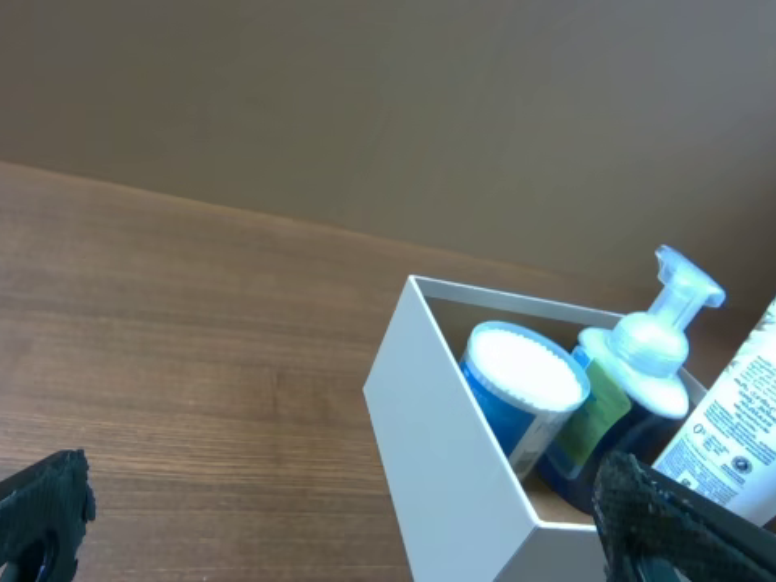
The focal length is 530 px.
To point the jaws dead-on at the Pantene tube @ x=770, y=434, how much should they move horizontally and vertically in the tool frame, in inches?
7.9 in right, 3.7 in down

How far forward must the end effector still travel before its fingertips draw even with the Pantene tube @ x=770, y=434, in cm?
11.9 cm

